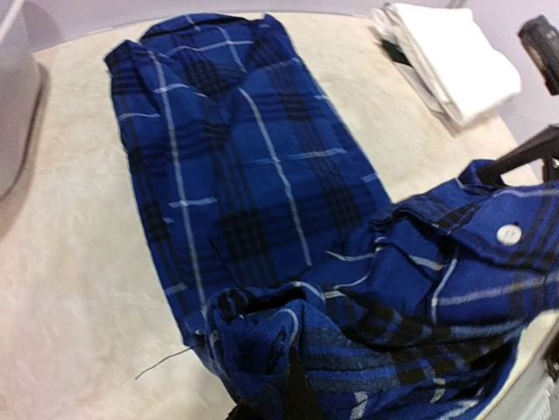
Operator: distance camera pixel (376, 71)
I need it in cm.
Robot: 44.6 cm
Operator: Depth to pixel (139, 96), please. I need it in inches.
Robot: 11.5 in
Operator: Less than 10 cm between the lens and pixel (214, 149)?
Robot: no
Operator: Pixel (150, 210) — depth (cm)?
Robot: 25.9 cm
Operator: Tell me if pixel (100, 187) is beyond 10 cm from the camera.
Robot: yes
